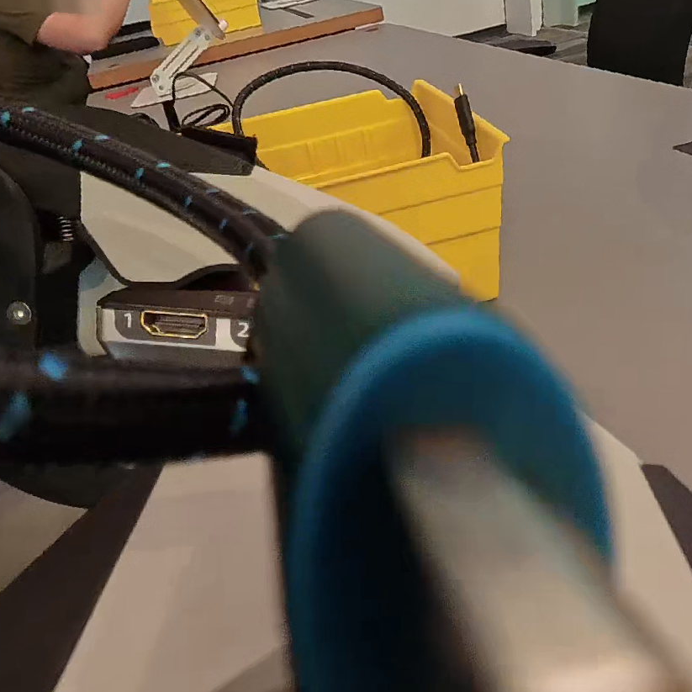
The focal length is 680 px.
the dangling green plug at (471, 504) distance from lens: 0.047 metres
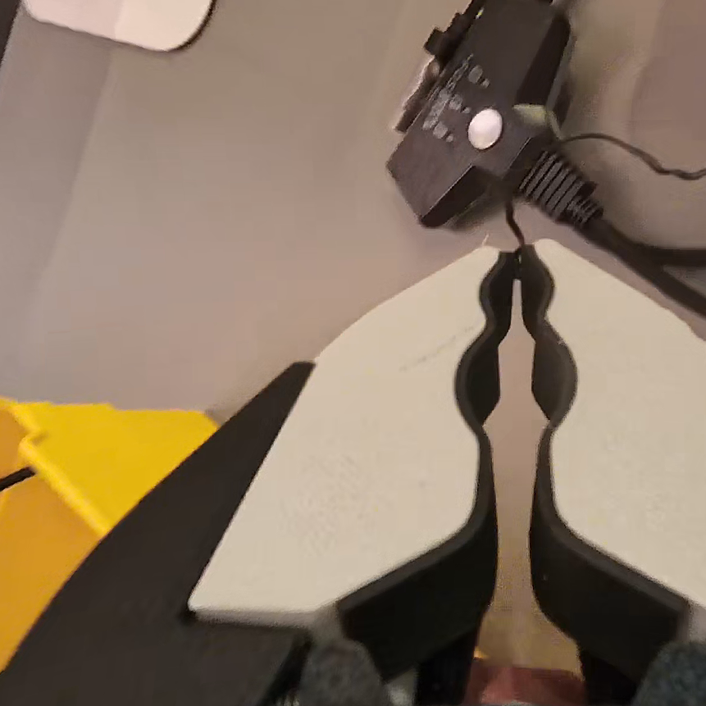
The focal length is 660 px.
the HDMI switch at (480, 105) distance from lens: 0.248 metres
